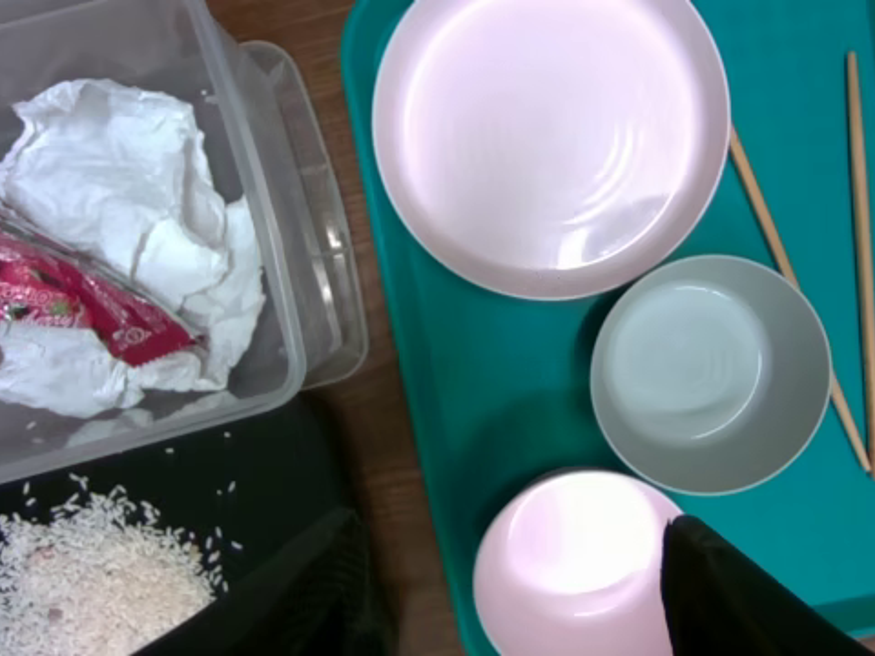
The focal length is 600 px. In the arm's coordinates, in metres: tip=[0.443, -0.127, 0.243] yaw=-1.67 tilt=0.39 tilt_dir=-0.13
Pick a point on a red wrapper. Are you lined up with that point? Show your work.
Red wrapper: pixel (11, 276)
Going straight down, the gripper lands at: (510, 362)
Offset right in the image ≈ -0.258 m
Offset up in the image ≈ 0.045 m
Image right, in the arm's axes = (cos(yaw), sin(yaw)) = (cos(-1.67), sin(-1.67)) = (-0.099, -0.995)
Image up, in the arm's axes = (-sin(yaw), cos(yaw)) = (0.995, -0.099)
Move = offset right · image right + offset up · image up = -0.258 · (-0.099, -0.995) + 0.045 · (0.995, -0.099) = (0.070, 0.252) m
New position = tip + move = (0.443, -0.127) + (0.070, 0.252) = (0.513, 0.125) m
Distance to move = √(0.070² + 0.252²) = 0.262 m
Lined up (within 0.02 m)? 0.262 ≥ 0.02, so no
